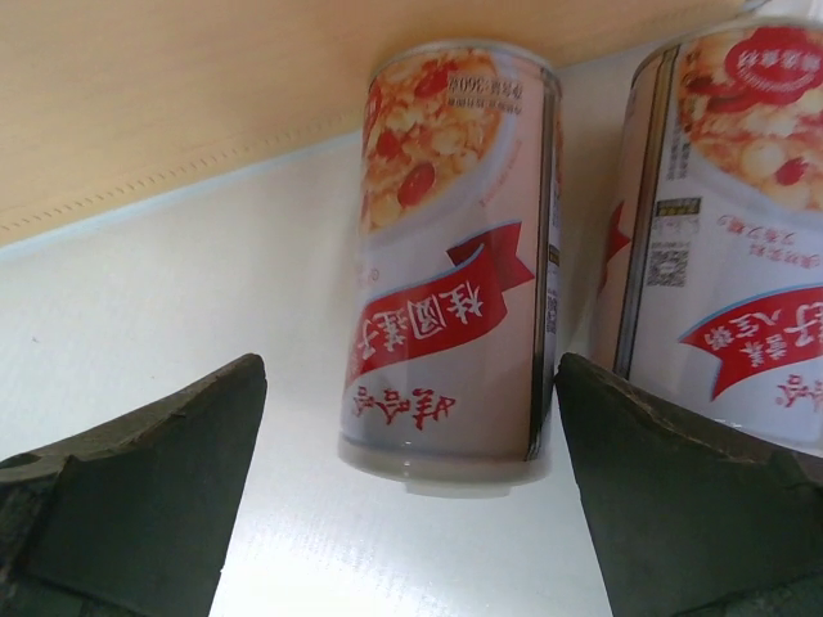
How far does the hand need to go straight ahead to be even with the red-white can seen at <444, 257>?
1.2 cm.
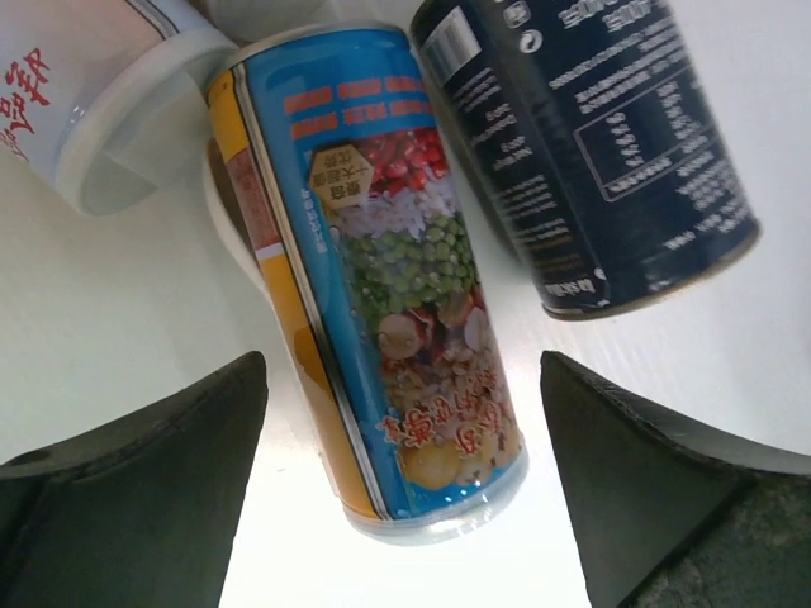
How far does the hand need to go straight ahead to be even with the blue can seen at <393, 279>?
0.9 cm.
